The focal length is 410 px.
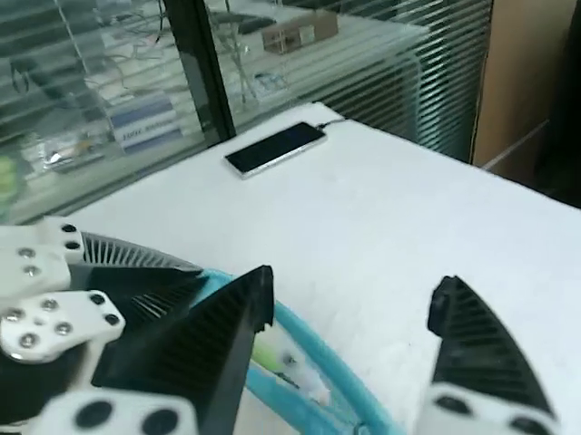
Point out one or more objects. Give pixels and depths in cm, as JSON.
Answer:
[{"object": "phone", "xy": [274, 148], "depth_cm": 64.7}]

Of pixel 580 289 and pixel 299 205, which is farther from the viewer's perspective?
pixel 299 205

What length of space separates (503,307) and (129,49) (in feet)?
2.016

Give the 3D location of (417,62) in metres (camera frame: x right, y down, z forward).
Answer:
(0.293, -0.337, 0.928)

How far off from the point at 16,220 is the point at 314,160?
1.590 ft

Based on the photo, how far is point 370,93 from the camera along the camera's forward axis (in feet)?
2.947

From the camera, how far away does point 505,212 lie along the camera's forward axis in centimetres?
49.7

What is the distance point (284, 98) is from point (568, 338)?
1.972ft

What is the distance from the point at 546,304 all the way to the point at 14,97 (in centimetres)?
71.2

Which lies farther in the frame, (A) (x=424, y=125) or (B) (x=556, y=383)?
(A) (x=424, y=125)

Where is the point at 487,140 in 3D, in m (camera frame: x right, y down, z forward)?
(0.571, -0.207, 1.177)

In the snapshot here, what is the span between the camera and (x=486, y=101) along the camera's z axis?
1.086 metres

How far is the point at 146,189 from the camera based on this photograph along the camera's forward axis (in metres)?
0.633

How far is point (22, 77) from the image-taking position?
58.1 centimetres

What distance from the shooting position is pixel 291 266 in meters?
0.474

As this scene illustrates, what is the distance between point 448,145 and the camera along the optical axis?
1128mm

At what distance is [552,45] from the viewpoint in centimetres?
114.5

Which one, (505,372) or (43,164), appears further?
(43,164)
